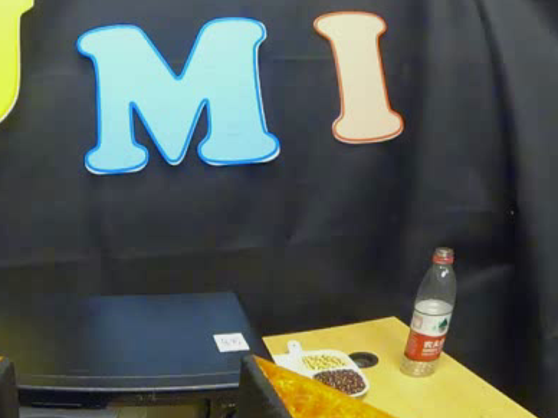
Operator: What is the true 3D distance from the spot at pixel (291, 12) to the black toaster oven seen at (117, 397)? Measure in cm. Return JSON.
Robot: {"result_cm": 82.8}
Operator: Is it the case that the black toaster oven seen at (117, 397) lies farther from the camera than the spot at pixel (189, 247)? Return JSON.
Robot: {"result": false}
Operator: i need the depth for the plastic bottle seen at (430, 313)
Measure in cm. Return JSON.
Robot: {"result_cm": 63.0}
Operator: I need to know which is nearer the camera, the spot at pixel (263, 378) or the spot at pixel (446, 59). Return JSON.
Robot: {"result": "spot at pixel (263, 378)"}
